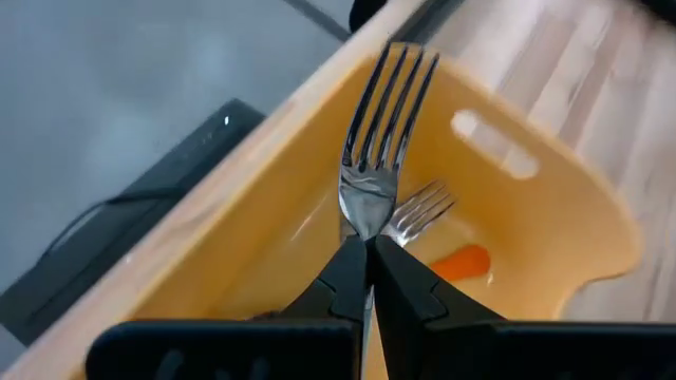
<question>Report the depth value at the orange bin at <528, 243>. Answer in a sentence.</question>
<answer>The image puts the orange bin at <528, 243> at a depth of 18 centimetres.</answer>
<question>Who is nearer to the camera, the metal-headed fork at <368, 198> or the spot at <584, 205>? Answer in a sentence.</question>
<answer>Measured from the camera, the closer of the metal-headed fork at <368, 198> and the spot at <584, 205> is the metal-headed fork at <368, 198>.</answer>
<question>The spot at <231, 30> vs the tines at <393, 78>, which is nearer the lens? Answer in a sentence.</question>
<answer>From the camera's viewpoint, the closer of the spot at <231, 30> and the tines at <393, 78> is the tines at <393, 78>.</answer>
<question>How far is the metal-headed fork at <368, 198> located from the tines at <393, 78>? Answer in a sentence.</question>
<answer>A straight line from the metal-headed fork at <368, 198> to the tines at <393, 78> would be 6 centimetres long.</answer>
